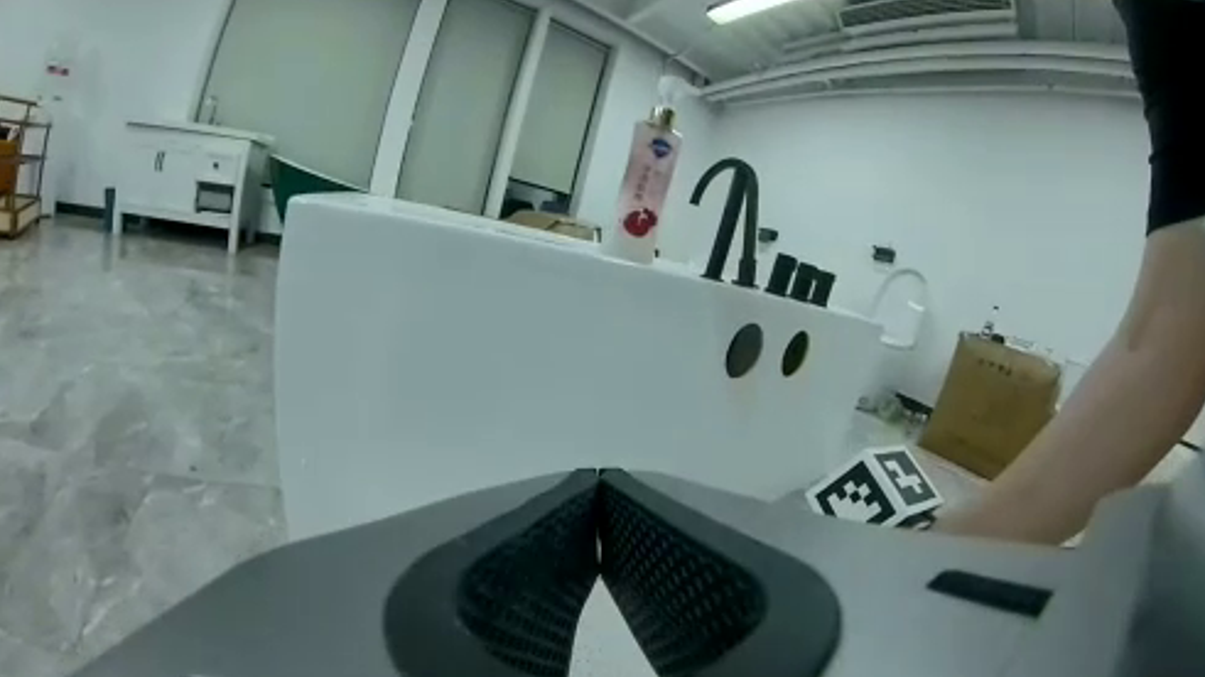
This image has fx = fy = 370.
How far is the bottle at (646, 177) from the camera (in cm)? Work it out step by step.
True size ~ 21.2 cm
Endpoints: (627, 258), (665, 105)
Size in the image = sqrt((665 - 627)**2 + (258 - 105)**2) = 158 px
Distance from the camera = focal length * true size / size in the image = 370 * 21.2 / 158 = 49.6 cm
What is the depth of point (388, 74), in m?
2.629
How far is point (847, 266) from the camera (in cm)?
273.7
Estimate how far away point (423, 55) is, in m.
2.637
